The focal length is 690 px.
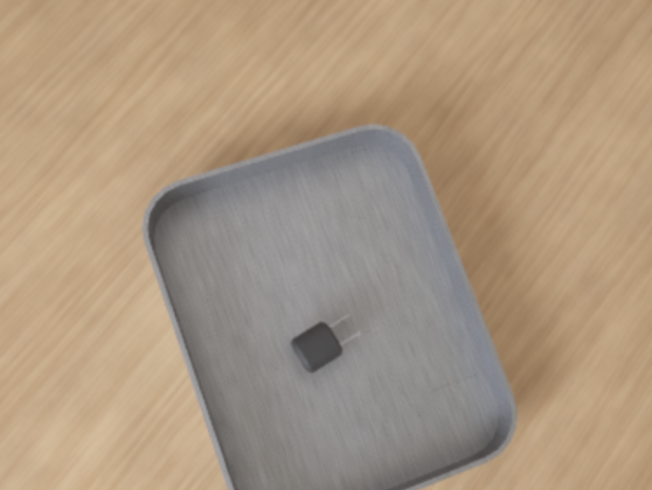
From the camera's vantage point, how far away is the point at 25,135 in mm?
453

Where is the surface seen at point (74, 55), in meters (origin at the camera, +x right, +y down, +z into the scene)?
(-0.163, -0.122, 0.469)

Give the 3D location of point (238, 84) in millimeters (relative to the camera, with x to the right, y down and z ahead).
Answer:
(-58, -105, 475)

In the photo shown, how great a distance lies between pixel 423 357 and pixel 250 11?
0.261 metres

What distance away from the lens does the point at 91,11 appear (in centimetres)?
47.8

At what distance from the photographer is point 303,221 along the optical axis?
0.452 m

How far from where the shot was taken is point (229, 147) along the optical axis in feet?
1.520

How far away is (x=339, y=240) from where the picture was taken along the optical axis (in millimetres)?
451

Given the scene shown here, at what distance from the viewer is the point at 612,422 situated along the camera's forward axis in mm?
439

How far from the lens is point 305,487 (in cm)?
41.0

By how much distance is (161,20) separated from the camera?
18.95 inches
